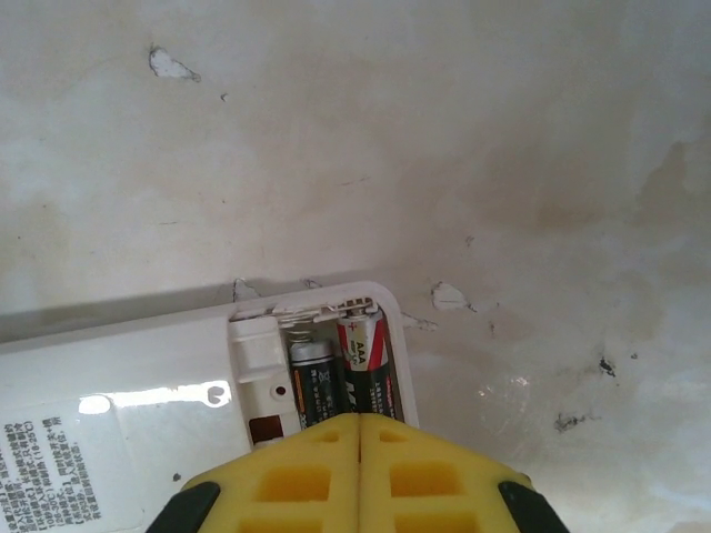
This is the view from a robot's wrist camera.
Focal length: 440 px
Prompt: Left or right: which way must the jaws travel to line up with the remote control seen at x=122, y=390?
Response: left

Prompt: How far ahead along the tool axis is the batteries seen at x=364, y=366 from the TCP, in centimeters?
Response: roughly 0.7 cm

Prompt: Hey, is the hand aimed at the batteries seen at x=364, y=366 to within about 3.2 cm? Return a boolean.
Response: true

